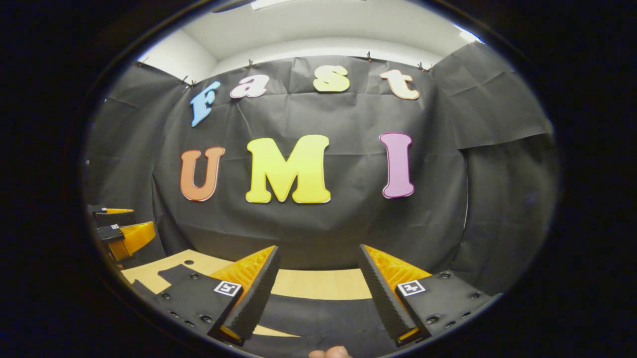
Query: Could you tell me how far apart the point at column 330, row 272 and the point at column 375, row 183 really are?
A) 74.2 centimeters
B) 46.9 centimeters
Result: B) 46.9 centimeters
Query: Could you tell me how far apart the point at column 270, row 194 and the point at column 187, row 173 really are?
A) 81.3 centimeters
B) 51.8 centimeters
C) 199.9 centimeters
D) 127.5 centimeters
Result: B) 51.8 centimeters
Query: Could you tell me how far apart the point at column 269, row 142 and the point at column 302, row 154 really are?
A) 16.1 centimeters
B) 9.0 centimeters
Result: A) 16.1 centimeters
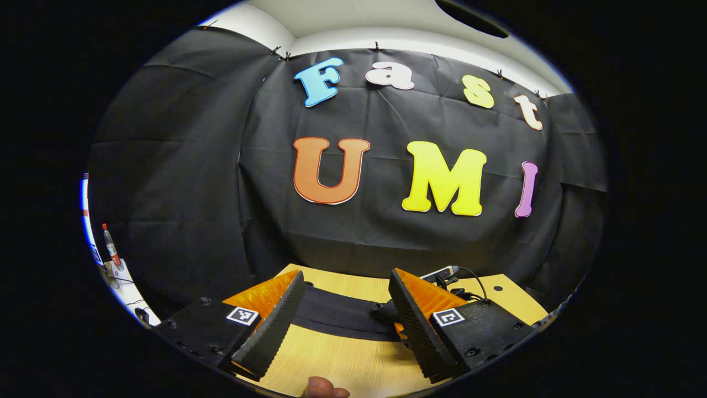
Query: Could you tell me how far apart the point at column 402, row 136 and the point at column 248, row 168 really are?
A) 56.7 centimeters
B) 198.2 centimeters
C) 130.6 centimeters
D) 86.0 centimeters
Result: A) 56.7 centimeters
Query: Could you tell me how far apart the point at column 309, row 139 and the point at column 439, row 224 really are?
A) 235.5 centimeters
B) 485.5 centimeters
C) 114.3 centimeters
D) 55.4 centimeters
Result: D) 55.4 centimeters
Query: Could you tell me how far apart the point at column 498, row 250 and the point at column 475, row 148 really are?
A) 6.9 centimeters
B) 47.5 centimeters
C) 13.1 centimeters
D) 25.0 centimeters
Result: B) 47.5 centimeters
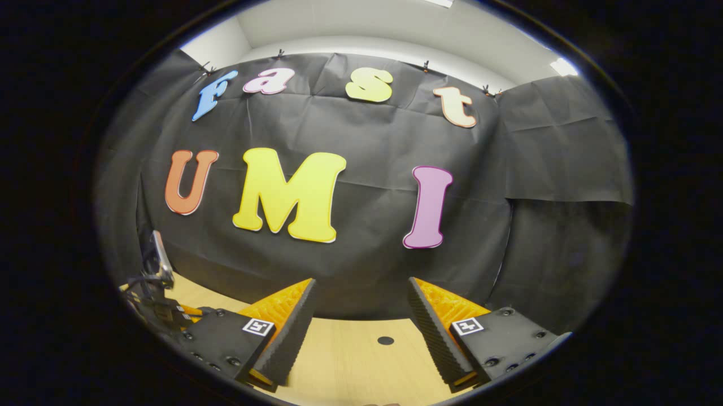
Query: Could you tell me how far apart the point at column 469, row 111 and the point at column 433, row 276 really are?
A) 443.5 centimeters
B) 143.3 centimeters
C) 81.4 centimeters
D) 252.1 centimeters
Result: C) 81.4 centimeters
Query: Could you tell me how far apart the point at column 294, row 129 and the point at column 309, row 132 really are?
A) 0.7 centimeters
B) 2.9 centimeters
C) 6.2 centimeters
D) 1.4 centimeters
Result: C) 6.2 centimeters
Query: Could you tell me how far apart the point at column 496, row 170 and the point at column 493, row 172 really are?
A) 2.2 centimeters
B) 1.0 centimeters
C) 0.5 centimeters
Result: A) 2.2 centimeters
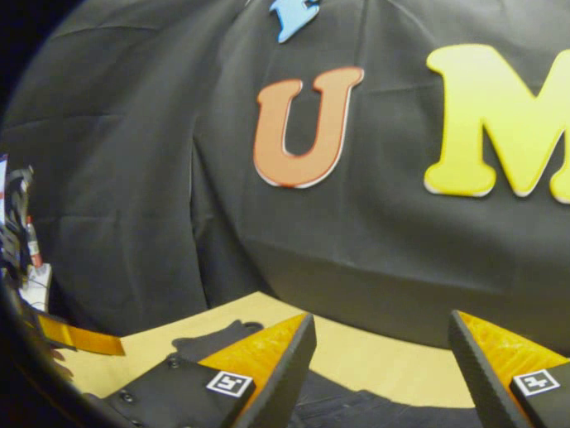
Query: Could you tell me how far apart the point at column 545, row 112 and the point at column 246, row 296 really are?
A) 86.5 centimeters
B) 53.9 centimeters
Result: A) 86.5 centimeters
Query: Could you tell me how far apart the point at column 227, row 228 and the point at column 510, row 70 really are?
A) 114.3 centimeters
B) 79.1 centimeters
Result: B) 79.1 centimeters
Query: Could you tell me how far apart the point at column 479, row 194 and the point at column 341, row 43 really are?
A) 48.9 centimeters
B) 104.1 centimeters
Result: A) 48.9 centimeters
